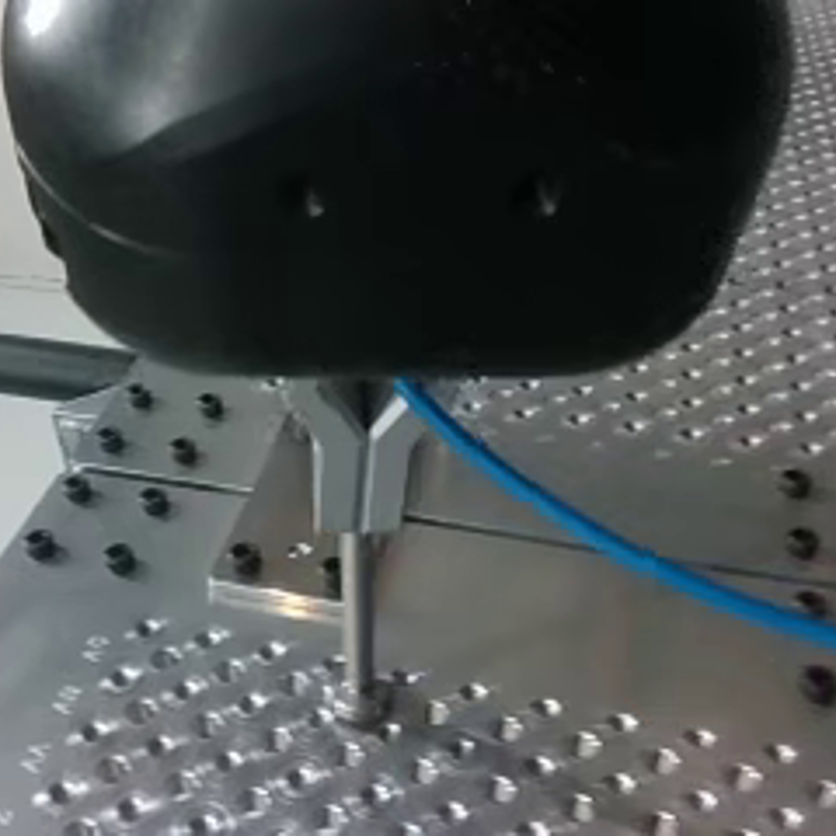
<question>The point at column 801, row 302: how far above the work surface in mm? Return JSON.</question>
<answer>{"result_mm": 0}</answer>
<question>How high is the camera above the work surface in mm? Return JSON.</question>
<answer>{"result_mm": 244}</answer>
